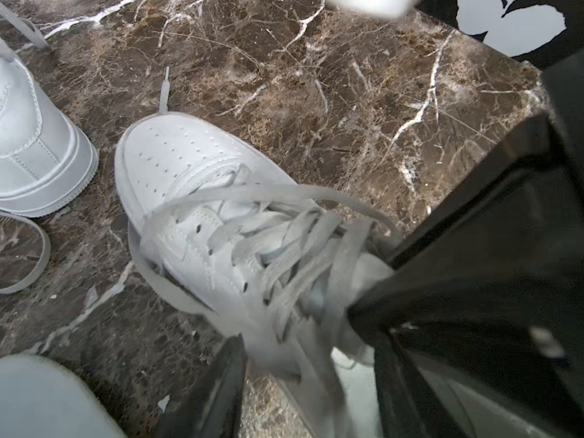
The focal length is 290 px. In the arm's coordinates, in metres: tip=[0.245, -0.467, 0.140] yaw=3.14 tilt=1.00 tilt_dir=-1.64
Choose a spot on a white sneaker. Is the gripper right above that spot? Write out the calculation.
White sneaker: at (267, 260)
Where the gripper would land: (286, 354)
Error right in the image: about -0.014 m
Error up in the image: about 0.030 m
Image right, in the arm's axes = (cos(yaw), sin(yaw)) = (cos(3.14), sin(3.14)) = (-1.000, 0.002)
Image up, in the arm's axes = (-sin(yaw), cos(yaw)) = (-0.002, -1.000)
Move = error right * image right + error up * image up = -0.014 * (-1.000, 0.002) + 0.030 * (-0.002, -1.000) = (0.014, -0.030) m
New position = tip + move = (0.245, -0.467) + (0.014, -0.030) = (0.259, -0.497) m
Length of the move = sqrt(0.014^2 + (-0.030)^2) = 0.033 m
Lined up (within 0.02 m)? 0.033 >= 0.02, so no
